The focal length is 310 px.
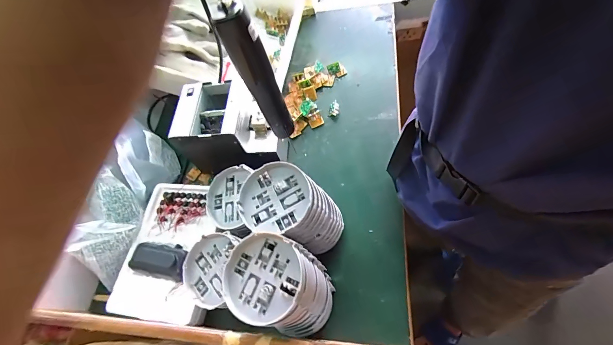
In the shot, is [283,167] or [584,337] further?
[584,337]

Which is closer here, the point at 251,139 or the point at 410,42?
the point at 251,139

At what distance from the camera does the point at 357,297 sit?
1.648ft

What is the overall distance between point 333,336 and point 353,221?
7.47 inches

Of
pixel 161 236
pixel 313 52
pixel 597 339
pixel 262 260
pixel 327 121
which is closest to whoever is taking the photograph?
pixel 262 260

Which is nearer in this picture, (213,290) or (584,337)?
(213,290)

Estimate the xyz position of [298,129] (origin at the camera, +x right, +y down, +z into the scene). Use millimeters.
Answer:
(-17, -94, 675)

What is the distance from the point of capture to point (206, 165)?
2.097 ft

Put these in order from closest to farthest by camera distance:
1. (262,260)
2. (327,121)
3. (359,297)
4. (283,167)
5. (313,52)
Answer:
(262,260) < (283,167) < (359,297) < (327,121) < (313,52)

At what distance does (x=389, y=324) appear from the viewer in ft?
1.581

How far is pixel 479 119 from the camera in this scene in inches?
10.39

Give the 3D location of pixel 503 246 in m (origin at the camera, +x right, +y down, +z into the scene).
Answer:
(0.252, 0.095, 0.394)

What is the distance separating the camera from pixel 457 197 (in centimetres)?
38.3

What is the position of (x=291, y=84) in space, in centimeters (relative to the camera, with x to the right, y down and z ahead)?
(-3.5, -20.8, 73.1)

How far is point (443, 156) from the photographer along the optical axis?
384 mm

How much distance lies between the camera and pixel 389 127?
632mm

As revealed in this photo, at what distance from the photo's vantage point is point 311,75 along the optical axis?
0.731 metres

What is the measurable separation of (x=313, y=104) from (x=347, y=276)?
0.372m

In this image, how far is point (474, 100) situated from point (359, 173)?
0.357 meters

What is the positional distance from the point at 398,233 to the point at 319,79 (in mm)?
399

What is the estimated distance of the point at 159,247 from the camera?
53.8 cm

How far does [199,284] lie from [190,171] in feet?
0.915

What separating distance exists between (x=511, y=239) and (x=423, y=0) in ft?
2.251
